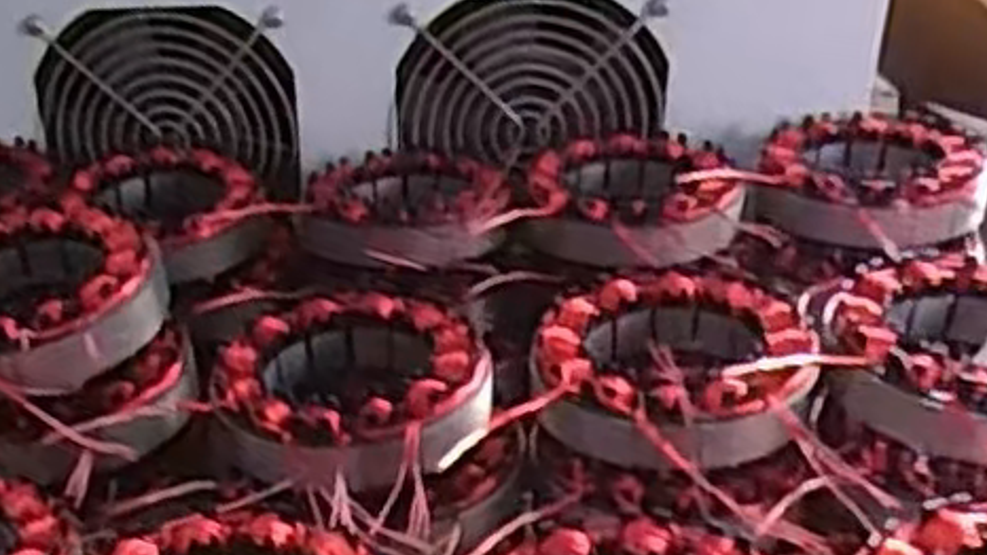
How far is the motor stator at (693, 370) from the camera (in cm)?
43.1
